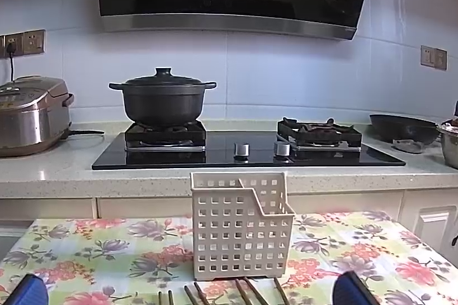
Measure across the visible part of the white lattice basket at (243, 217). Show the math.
Actual span ≈ 14.0 cm
Opposite edges: (193, 226), (291, 224)
Span in pixels = √((291 - 193)² + (226 - 224)²) = 98 px
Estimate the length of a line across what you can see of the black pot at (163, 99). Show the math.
Actual span ≈ 25.2 cm
Opposite edges: (113, 83), (201, 110)
Span in pixels = √((201 - 113)² + (110 - 83)²) = 92 px
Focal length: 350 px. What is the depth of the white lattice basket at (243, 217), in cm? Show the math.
Distance = focal length × actual span / span in pixels = 350 × 14.0 / 98 = 50.0 cm
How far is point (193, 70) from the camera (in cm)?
119.5
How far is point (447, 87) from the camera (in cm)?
124.6
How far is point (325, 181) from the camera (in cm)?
70.3
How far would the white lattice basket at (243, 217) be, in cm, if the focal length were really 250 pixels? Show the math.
Distance = focal length × actual span / span in pixels = 250 × 14.0 / 98 = 35.7 cm
